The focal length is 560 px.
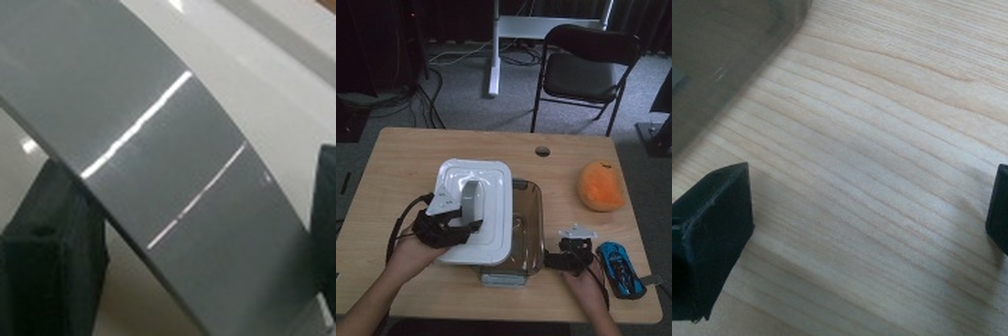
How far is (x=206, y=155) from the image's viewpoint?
86 mm

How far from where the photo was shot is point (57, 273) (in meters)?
0.070

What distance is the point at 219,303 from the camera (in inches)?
3.37

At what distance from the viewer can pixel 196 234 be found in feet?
0.276

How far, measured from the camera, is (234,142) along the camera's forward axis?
8.9 centimetres
